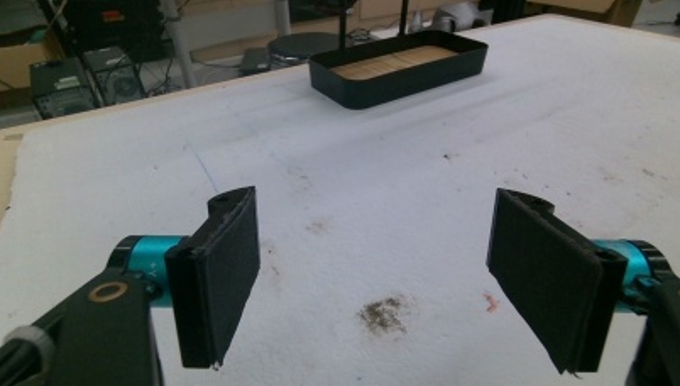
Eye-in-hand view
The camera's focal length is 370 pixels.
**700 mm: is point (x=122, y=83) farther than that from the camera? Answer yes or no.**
Yes.

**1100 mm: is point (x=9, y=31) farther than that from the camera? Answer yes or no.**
Yes.

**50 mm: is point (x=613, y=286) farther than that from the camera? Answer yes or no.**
Yes.

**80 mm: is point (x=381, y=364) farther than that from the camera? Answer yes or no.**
Yes.

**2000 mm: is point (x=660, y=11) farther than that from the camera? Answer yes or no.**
Yes.

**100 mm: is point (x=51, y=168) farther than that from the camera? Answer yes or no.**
Yes.

